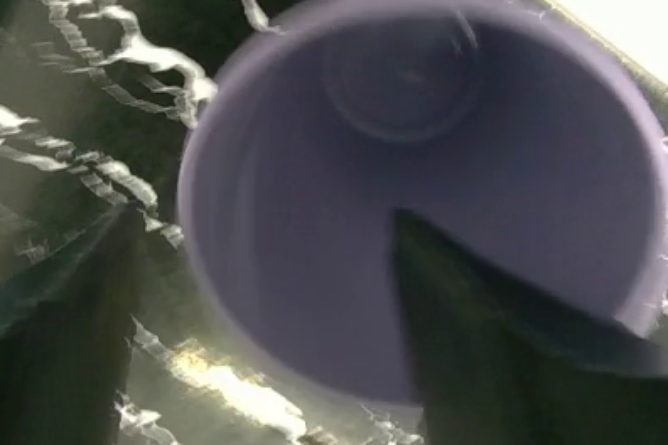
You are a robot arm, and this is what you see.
Prompt: how much further does the gripper need to advance to be level with the lavender tumbler
a) 3.5 centimeters b) 7.4 centimeters
Response: b

Prompt: If you want to line up with the lavender tumbler, is it a left or a right move?
a) left b) right
Response: b

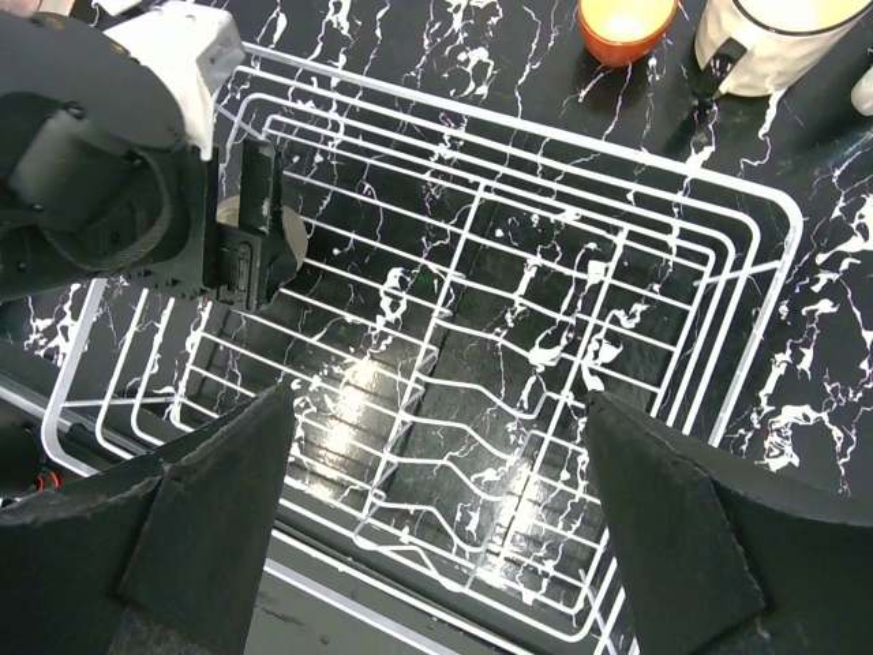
Prompt: how much further does the gripper need to advance to be level with the cream mug located at column 756, row 47
a) 26.2 centimeters b) 13.5 centimeters
Response: a

Prompt: If you want to line up with the orange cup, is it a left or a right move?
a) right b) left
Response: a

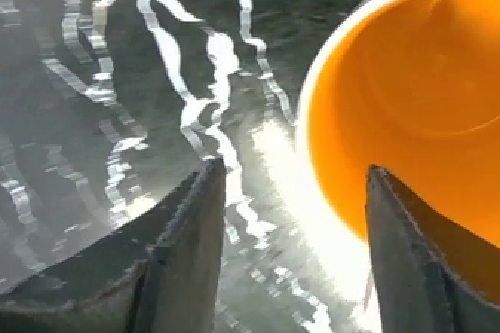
Prompt: how much further does the gripper need to advance to be level with the orange cup
a) 44.8 centimeters b) 9.3 centimeters c) 20.4 centimeters d) 4.2 centimeters
Response: b

Prompt: If you want to line up with the orange cup, is it a left or a right move?
a) right b) left
Response: a

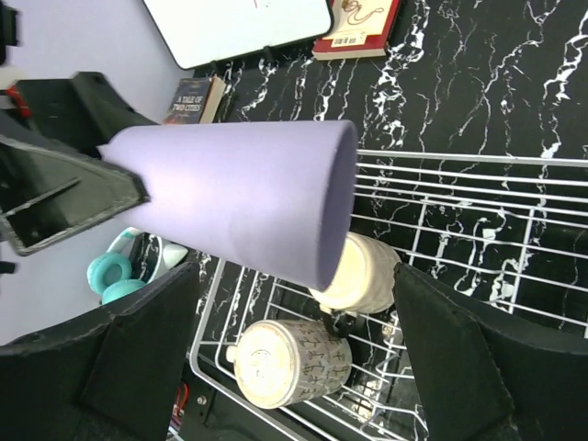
Prompt: how much further does the gripper need to advance to be level with the cream mug located at column 288, row 362
a) 4.1 centimeters b) 17.6 centimeters c) 36.3 centimeters d) 8.5 centimeters
Response: a

Prompt: If you want to line up with the lavender tumbler, is it a left or a right move?
a) right b) left
Response: b

